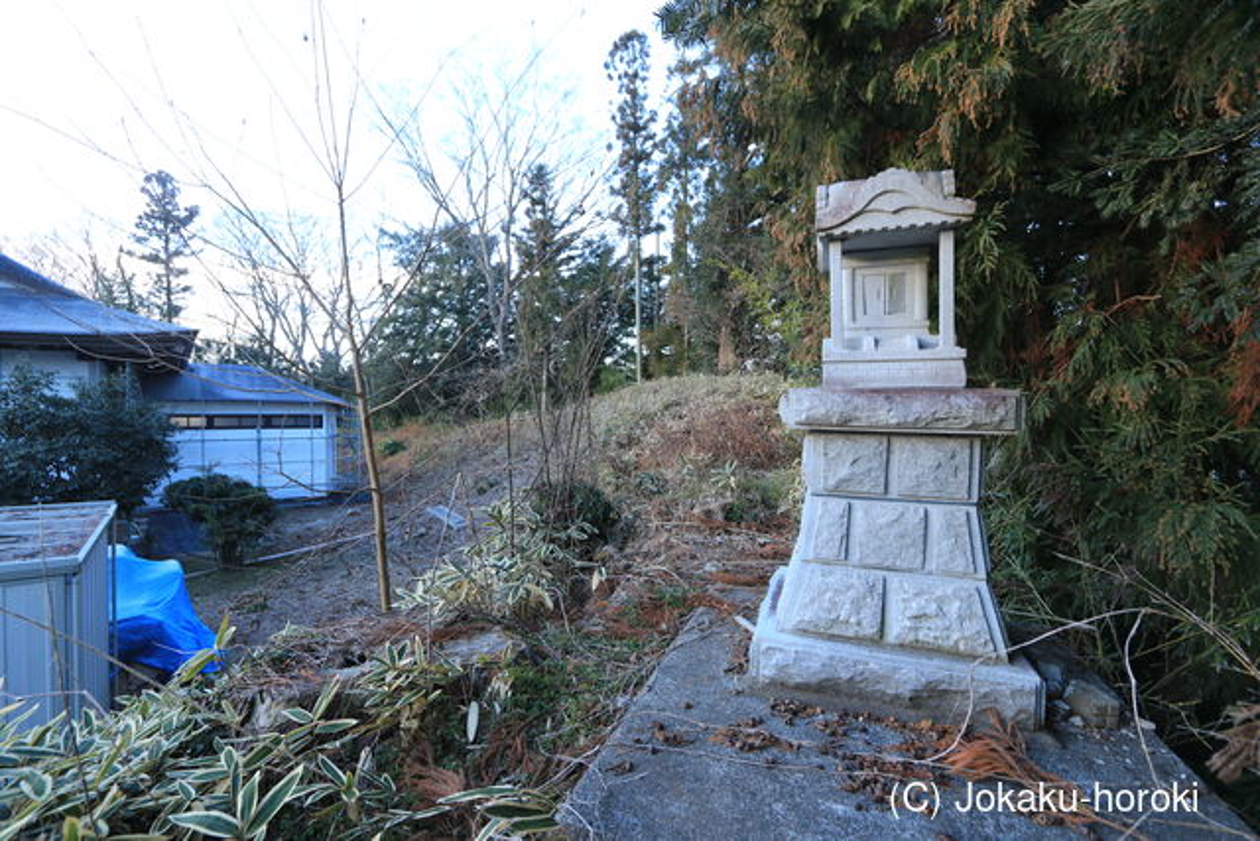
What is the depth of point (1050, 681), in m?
1.692
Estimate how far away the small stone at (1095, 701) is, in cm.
160.1
